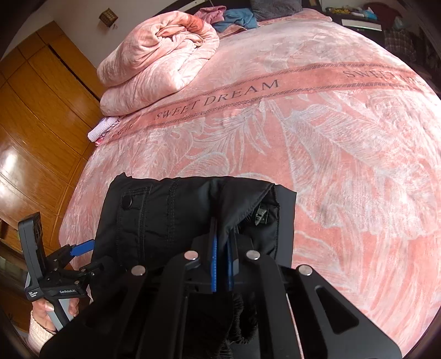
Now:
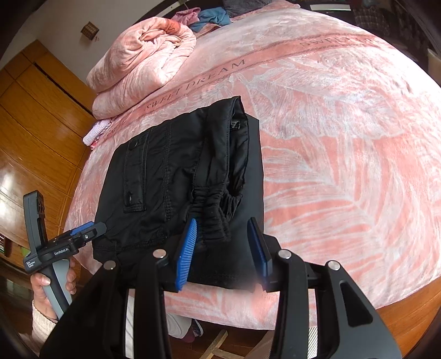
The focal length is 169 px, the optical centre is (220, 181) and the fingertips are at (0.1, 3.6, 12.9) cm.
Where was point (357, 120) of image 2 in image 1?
[401, 212]
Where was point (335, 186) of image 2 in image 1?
[358, 295]
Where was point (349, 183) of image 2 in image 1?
[372, 292]
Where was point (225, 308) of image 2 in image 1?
out of view
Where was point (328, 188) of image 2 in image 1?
[351, 296]
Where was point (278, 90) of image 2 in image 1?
[322, 144]
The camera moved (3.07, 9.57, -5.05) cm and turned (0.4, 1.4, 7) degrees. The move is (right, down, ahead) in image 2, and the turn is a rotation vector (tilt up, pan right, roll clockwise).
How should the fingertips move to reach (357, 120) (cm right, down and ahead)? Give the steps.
Match in image 1: (401, 212)
Lens distortion: too large to triangulate
Estimated depth ≈ 16.8 cm
Right of the camera ≈ 19.2 cm
Down from the camera ≈ -8.5 cm
Offset = (right, down, depth) − fingertips = (19.2, -8.5, 16.8) − (0.1, 3.6, 12.9) = (19.1, -12.1, 3.9) cm
Between the fingers? no
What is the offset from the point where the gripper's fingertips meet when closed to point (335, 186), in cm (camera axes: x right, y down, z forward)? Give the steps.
Match in image 1: (358, 295)
Lens distortion: too large to triangulate
Estimated depth ≈ 15.0 cm
Right of the camera ≈ 12.2 cm
Down from the camera ≈ 0.6 cm
Offset = (right, down, depth) − fingertips = (12.2, 0.6, 15.0) − (0.1, 3.6, 12.9) = (12.1, -3.0, 2.1) cm
Between the fingers? no
